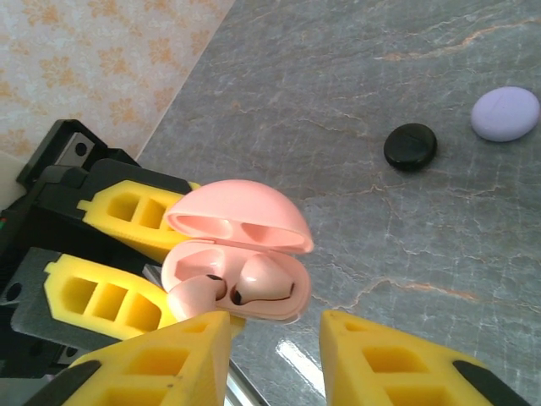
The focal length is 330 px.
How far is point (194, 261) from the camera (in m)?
0.11
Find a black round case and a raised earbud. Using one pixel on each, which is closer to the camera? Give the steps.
Black round case: pixel (411, 145), depth ≈ 31.4 cm
Raised earbud: pixel (190, 294), depth ≈ 9.6 cm
Compare the depths: 9.6 < 31.4
Answer: raised earbud
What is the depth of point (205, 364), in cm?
6.5
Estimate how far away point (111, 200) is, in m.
0.12
